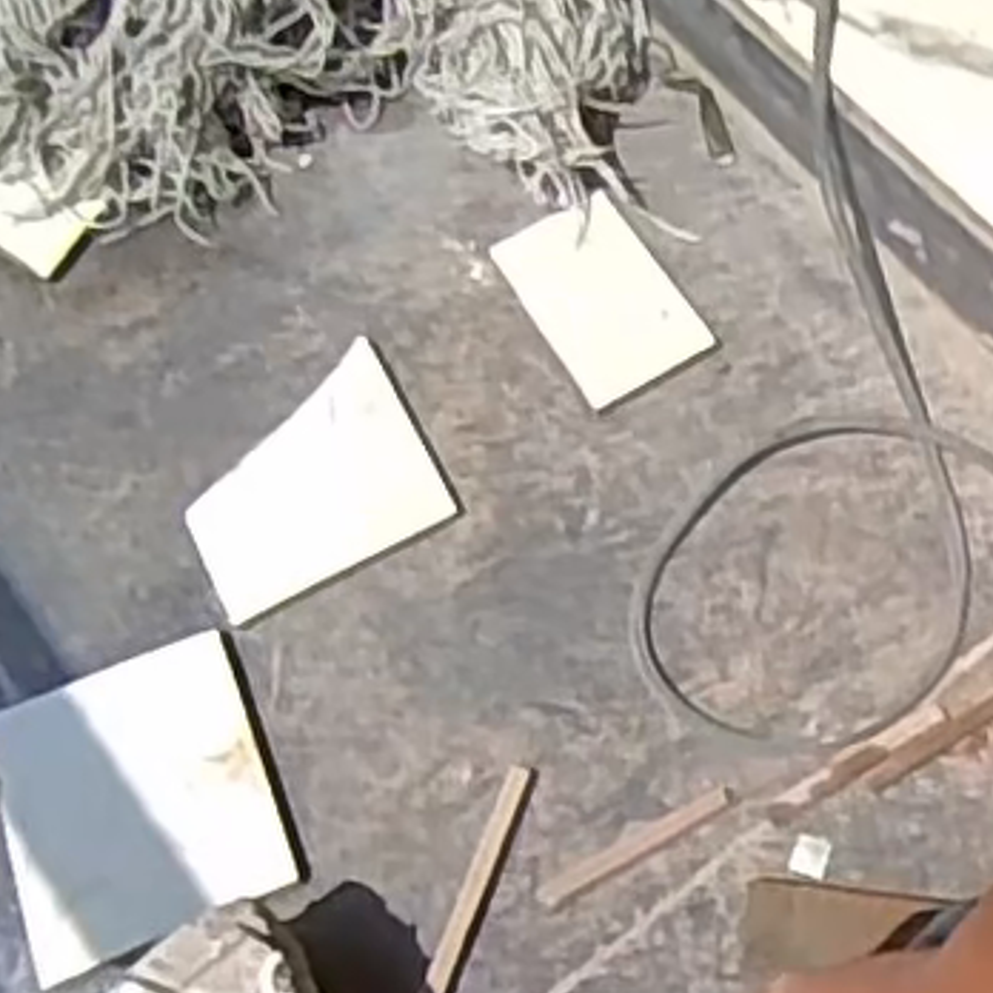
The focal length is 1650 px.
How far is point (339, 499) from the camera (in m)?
0.651
